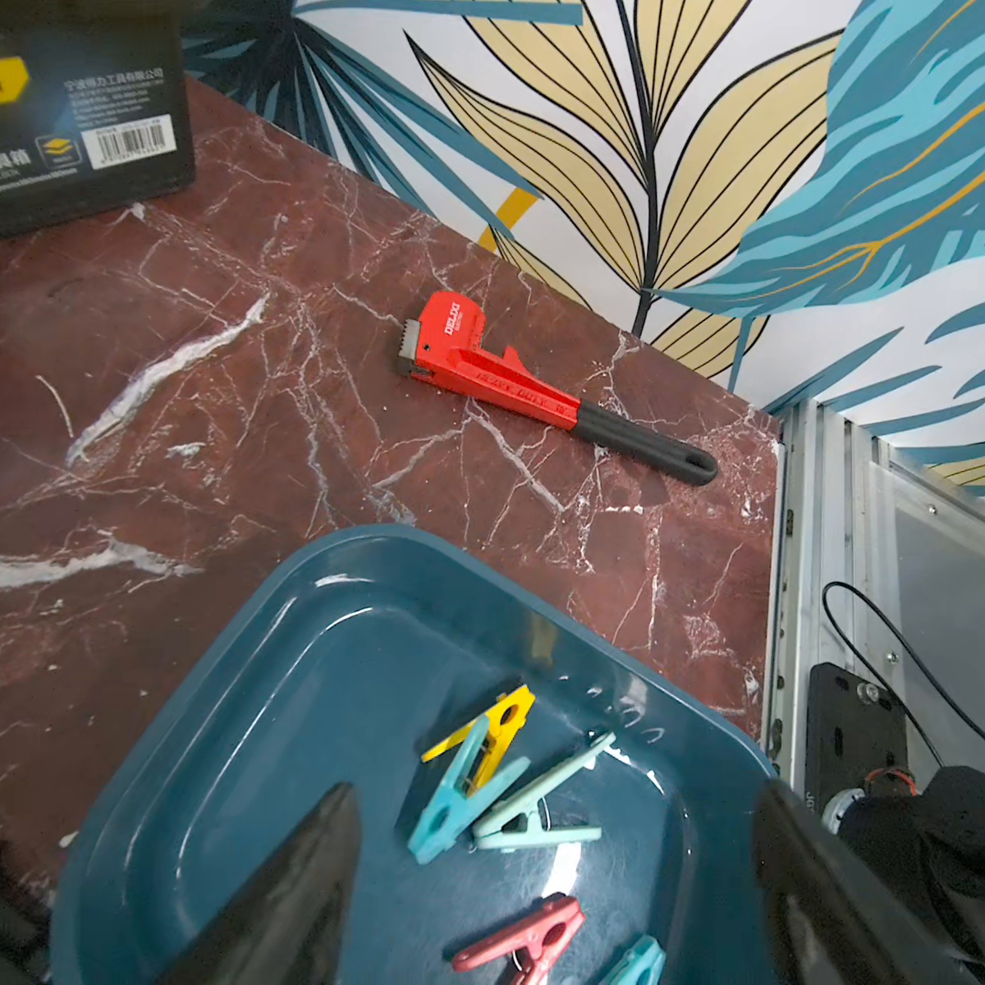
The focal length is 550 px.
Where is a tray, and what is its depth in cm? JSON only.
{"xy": [385, 634], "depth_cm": 26.2}
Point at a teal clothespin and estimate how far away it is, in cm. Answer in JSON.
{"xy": [538, 836], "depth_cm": 24.6}
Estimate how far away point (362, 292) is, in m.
0.35
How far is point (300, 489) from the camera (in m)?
0.28
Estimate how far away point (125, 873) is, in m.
0.17
